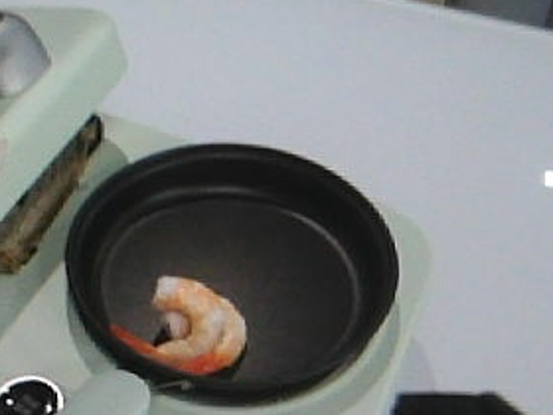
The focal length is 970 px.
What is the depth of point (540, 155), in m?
0.664
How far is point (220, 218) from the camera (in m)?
0.528
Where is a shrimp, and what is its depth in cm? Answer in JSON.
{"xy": [206, 327], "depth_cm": 45.2}
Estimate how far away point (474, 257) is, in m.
0.591
